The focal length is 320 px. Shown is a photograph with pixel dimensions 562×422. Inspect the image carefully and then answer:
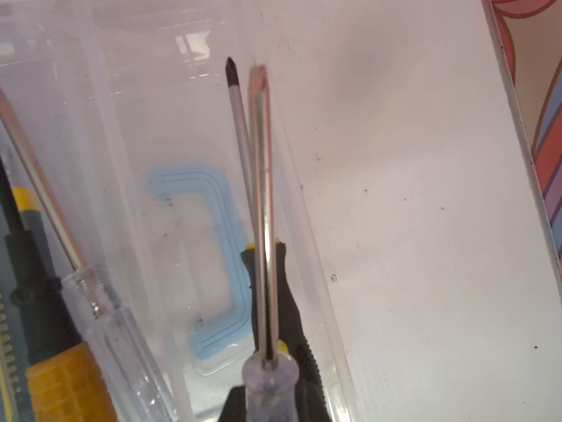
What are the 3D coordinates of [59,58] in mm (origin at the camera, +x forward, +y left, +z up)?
(227, 161, 103)

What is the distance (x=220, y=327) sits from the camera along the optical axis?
23.4 centimetres

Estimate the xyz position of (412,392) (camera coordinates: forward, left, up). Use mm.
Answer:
(265, -109, -142)

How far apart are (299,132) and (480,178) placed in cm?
17.4

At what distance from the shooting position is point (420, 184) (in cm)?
28.4

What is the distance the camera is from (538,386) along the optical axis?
0.960 ft

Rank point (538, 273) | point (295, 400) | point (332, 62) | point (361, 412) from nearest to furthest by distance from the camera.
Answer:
point (295, 400)
point (361, 412)
point (332, 62)
point (538, 273)

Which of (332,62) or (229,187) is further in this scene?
(332,62)

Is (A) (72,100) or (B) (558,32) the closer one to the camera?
(A) (72,100)

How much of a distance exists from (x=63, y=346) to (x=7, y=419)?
0.189 ft

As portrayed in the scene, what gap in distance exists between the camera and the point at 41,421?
96 millimetres

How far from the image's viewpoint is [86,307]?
0.110 metres

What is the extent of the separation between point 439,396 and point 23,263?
0.306m

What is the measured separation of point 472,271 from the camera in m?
0.288

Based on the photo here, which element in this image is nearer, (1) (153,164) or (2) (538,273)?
(1) (153,164)

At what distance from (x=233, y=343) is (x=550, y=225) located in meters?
0.371

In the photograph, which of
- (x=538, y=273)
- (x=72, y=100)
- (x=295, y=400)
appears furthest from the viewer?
(x=538, y=273)

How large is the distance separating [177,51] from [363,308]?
0.241 m

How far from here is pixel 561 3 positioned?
315 millimetres

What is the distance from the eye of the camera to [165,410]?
0.377 feet

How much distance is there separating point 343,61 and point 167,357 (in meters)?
0.262

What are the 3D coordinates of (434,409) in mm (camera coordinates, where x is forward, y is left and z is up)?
(268, -128, -157)

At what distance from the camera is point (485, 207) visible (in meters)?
0.297
